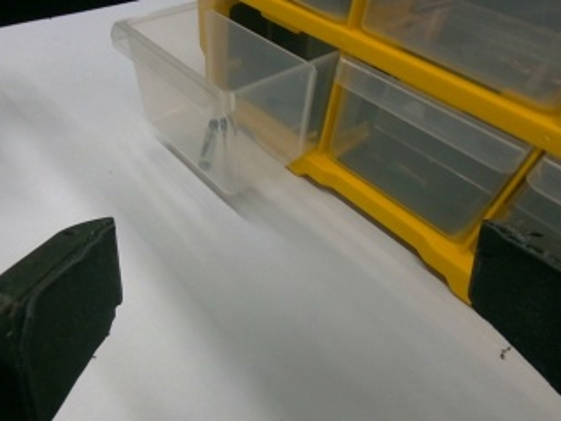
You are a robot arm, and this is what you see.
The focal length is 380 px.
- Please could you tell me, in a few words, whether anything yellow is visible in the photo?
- Yes, there is.
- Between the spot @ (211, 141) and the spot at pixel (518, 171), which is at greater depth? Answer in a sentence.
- My answer is the spot @ (211, 141).
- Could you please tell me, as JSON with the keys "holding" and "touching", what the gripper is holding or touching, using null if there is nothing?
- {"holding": null, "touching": null}
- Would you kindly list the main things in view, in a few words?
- Drawer organizer, clear drawers, small dark metallic item, white surface, gripper fingers
